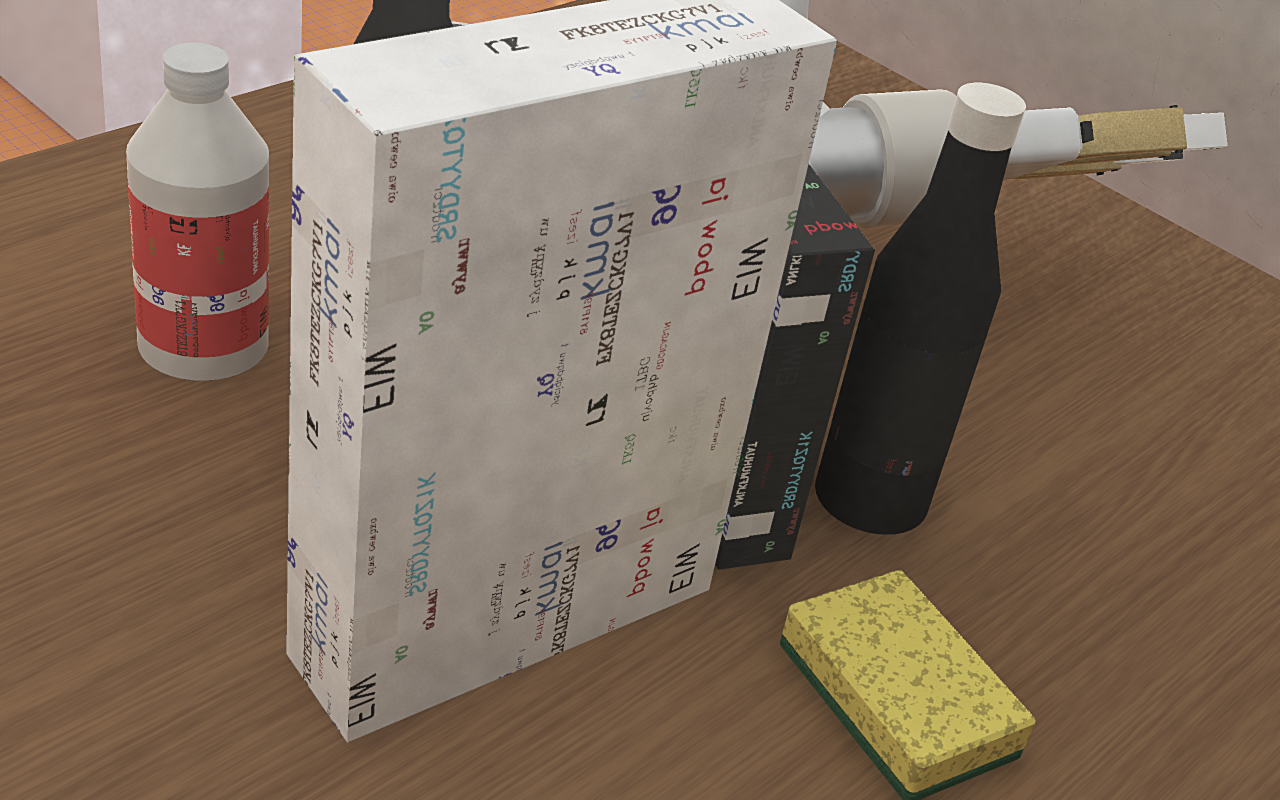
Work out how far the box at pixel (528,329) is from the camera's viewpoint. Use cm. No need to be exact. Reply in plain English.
Somewhere near 60 centimetres.

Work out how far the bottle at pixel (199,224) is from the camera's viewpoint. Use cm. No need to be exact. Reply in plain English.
Somewhere near 79 centimetres.

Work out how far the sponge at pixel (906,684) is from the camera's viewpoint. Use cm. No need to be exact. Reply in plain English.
Somewhere near 72 centimetres.

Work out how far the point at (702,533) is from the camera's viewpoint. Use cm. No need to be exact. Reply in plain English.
Somewhere near 75 centimetres.

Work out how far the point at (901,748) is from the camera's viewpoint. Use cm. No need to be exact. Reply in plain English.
Somewhere near 69 centimetres.

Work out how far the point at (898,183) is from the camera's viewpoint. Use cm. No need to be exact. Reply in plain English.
Somewhere near 89 centimetres.

